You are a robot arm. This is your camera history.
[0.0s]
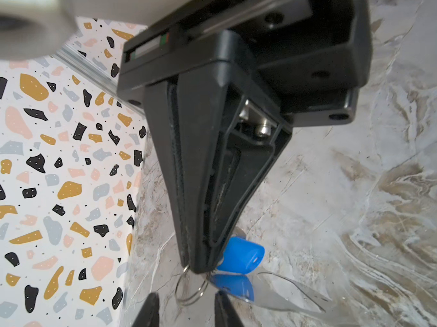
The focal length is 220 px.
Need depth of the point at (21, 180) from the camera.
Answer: 415 millimetres.
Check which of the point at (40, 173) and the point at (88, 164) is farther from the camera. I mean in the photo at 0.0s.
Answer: The point at (88, 164).
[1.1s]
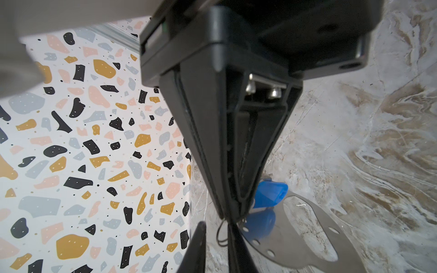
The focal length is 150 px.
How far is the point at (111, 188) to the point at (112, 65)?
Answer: 397 millimetres.
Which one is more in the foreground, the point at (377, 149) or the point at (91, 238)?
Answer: The point at (377, 149).
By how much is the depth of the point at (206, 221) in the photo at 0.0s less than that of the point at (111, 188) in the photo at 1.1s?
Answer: 381 millimetres.
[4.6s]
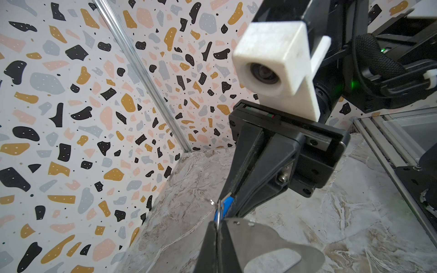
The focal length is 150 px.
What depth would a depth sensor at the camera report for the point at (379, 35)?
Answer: 165 millimetres.
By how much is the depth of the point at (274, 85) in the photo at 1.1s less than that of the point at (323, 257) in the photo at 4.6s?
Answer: 240 millimetres.
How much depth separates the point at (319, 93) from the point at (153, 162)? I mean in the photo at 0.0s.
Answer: 545 millimetres.
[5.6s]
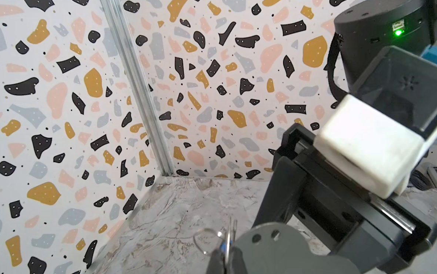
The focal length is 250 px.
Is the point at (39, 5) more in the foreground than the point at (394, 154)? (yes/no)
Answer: No.
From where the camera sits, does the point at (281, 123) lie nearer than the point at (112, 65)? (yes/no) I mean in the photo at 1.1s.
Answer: Yes.
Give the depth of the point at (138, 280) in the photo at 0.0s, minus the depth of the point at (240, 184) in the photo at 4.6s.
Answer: 371 millimetres.
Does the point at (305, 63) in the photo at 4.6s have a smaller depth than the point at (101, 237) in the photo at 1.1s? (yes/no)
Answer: Yes.
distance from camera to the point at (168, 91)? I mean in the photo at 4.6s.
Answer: 682 millimetres.
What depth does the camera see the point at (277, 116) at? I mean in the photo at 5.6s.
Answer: 659 millimetres.
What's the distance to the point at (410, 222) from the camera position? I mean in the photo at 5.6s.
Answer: 144 millimetres.
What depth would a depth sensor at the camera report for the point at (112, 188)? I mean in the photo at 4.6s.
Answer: 505 millimetres.
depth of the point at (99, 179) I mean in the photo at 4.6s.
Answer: 475 millimetres.
